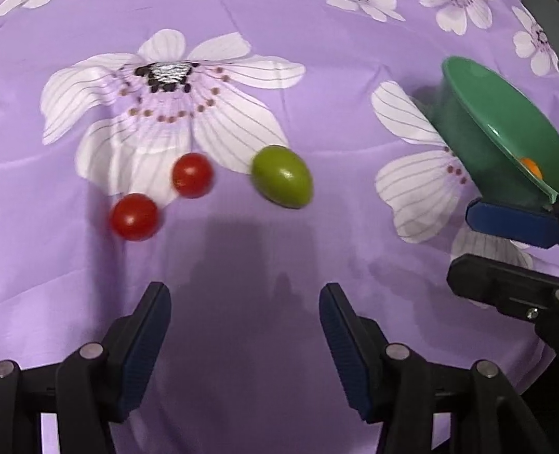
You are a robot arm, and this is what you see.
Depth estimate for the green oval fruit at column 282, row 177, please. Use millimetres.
around 194 millimetres
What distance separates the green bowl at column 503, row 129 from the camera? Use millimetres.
around 327 millimetres
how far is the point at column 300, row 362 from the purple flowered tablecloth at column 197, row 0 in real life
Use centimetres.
around 45.3 centimetres
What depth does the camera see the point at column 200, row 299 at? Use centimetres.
around 16.9 centimetres
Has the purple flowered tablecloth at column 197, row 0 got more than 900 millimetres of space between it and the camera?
no
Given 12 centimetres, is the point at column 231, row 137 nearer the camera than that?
no
